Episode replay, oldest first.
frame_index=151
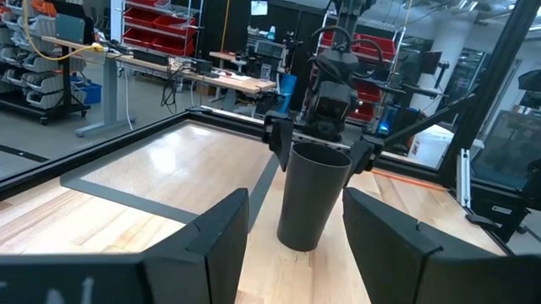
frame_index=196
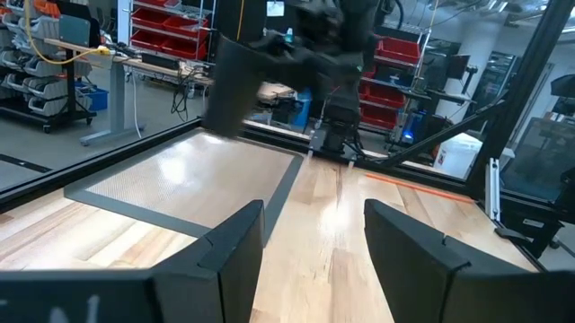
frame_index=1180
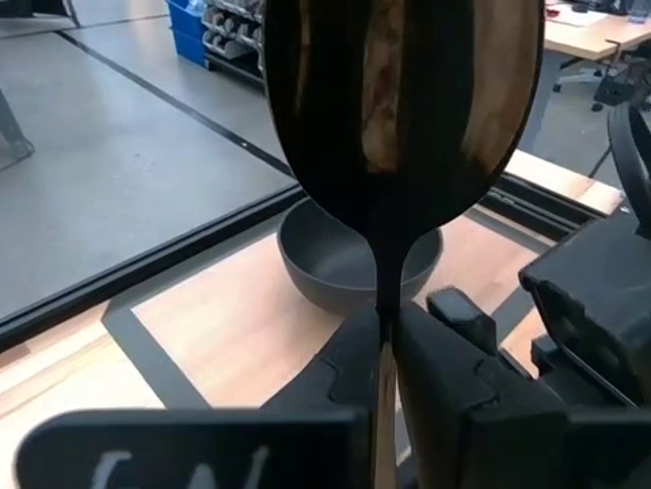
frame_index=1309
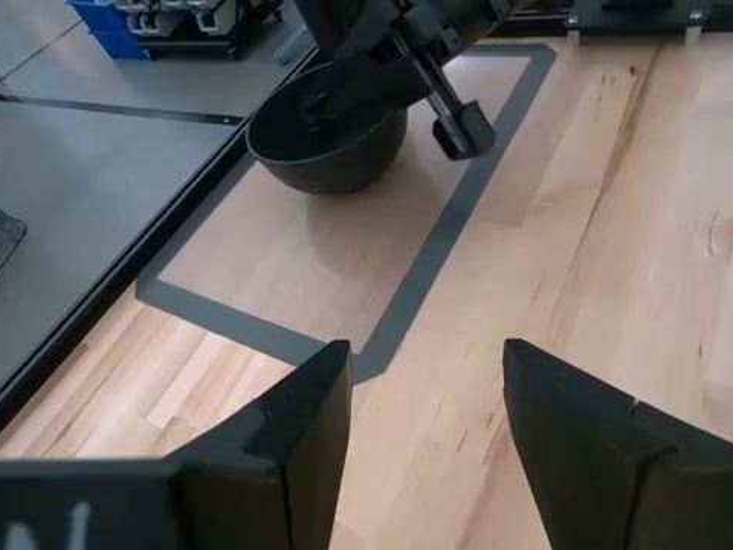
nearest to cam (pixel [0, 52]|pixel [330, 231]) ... pixel [330, 231]
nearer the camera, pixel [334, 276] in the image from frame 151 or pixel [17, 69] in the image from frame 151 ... pixel [334, 276] in the image from frame 151
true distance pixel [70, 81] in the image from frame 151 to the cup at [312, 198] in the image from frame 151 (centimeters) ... 318.2
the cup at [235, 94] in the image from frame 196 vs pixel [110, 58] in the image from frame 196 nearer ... cup at [235, 94] in the image from frame 196
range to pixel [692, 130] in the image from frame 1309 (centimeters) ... 37.8
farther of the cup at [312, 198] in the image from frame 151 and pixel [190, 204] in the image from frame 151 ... pixel [190, 204] in the image from frame 151
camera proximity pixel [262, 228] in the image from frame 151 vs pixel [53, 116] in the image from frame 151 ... pixel [262, 228] in the image from frame 151
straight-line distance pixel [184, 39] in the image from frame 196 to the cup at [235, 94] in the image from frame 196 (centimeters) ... 445.2
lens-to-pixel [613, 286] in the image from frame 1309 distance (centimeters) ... 32.1
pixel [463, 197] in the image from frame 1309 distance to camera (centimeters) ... 41.7
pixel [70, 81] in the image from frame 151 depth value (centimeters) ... 265.5
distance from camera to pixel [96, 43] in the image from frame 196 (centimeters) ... 229.1
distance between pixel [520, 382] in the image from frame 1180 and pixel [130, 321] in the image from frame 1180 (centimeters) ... 41.2
